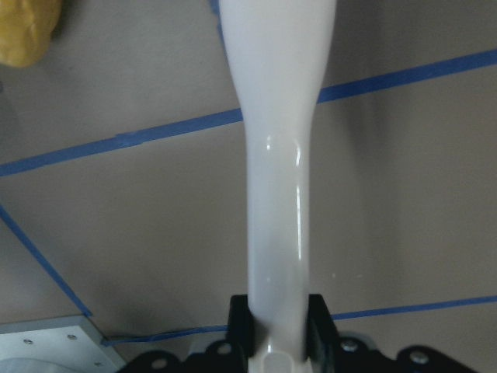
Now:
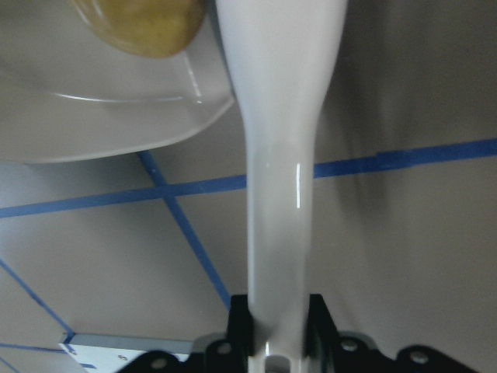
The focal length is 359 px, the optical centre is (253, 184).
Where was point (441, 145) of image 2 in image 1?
[147, 130]
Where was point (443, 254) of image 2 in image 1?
[183, 212]
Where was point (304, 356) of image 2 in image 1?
moved
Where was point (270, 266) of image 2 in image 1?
moved
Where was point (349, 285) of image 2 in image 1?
[131, 246]
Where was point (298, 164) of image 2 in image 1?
moved
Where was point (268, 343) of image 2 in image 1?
moved
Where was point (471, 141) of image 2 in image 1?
[163, 126]
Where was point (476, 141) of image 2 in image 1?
[166, 126]
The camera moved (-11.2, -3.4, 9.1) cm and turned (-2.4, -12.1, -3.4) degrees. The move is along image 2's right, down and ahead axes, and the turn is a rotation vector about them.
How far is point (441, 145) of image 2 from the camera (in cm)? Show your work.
In image 1: (147, 130)
Lens distortion: small
Without the rotation = (147, 130) rotated by (2.4, 12.1, 3.4) degrees = (229, 113)
Disparity in x = 229 − 441 = -212 px
Pixels from centre = 229 − 253 = -24 px
Depth = (focal length × move right − pixels from centre × move ahead) / disparity = (359 × (-11.2) − (-24) × 9.1) / (-212) = (-4020.8 − (-218.4)) / (-212) = -3802.4 / (-212) = 17.9 cm
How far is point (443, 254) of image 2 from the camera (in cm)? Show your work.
In image 1: (183, 212)
Lens distortion: small
Without the rotation = (183, 212) rotated by (2.4, 12.1, 3.4) degrees = (259, 195)
Disparity in x = 259 − 443 = -184 px
Pixels from centre = 259 − 253 = 6 px
Depth = (focal length × move right − pixels from centre × move ahead) / disparity = (359 × (-11.2) − 6 × 9.1) / (-184) = (-4020.8 − 54.6) / (-184) = -4075.4 / (-184) = 22.1 cm
